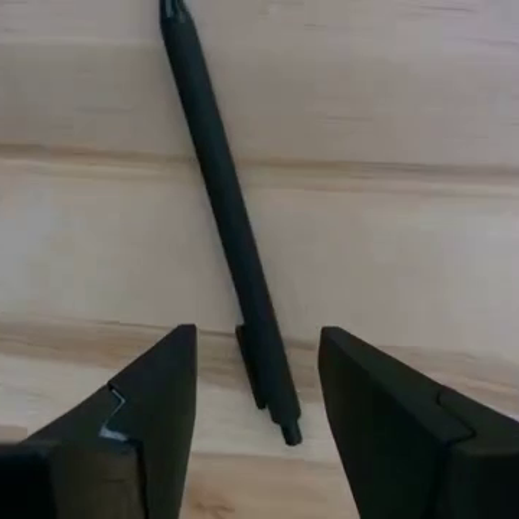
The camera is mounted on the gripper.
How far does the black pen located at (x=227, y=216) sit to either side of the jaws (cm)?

Left by 0.7 cm

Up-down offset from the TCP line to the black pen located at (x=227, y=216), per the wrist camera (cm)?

Up by 1.9 cm

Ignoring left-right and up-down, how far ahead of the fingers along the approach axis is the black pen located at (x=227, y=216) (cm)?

Approximately 4.9 cm

